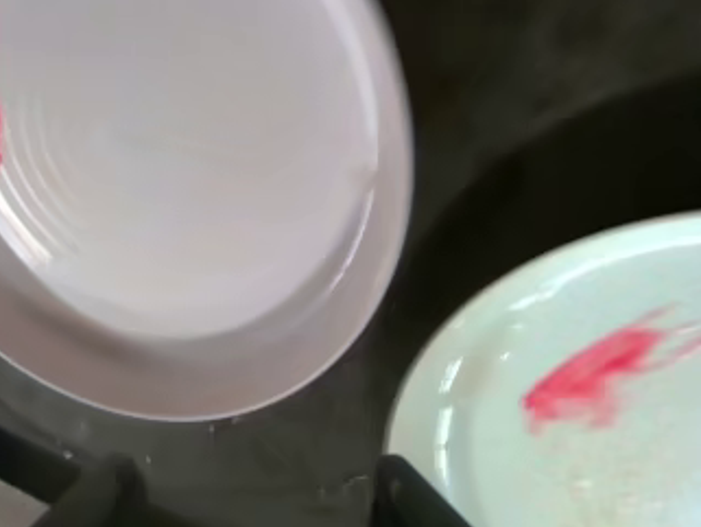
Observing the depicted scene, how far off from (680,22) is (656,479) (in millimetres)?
131

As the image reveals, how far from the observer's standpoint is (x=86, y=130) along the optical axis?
21.6 centimetres

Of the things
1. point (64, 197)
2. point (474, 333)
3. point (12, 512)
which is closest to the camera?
point (474, 333)

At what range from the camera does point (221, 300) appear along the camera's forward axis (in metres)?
0.233

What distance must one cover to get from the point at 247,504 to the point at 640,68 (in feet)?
0.663

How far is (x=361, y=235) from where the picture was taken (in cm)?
20.9

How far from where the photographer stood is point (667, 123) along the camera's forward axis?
180 mm

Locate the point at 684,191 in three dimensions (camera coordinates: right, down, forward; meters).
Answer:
(0.081, -0.018, 0.186)

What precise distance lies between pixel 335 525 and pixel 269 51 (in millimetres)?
174

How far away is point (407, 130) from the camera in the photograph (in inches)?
7.64

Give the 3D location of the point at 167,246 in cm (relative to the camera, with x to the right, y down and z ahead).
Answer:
(-6.1, -0.6, 22.8)

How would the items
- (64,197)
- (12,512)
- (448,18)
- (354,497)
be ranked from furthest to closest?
(12,512) > (354,497) > (64,197) > (448,18)

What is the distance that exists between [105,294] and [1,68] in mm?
84

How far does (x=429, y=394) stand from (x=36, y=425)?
0.174 meters

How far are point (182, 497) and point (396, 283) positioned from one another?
0.137 m

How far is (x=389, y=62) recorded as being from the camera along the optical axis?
187mm

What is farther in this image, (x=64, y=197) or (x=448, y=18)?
(x=64, y=197)

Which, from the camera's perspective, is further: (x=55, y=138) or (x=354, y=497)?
(x=354, y=497)

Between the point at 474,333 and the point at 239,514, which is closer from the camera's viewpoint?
the point at 474,333

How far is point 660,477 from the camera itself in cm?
22.5

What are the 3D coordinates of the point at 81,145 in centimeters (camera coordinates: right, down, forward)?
(-8.7, -3.8, 21.9)

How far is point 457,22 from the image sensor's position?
0.180 m

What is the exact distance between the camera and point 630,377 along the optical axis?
0.212 m
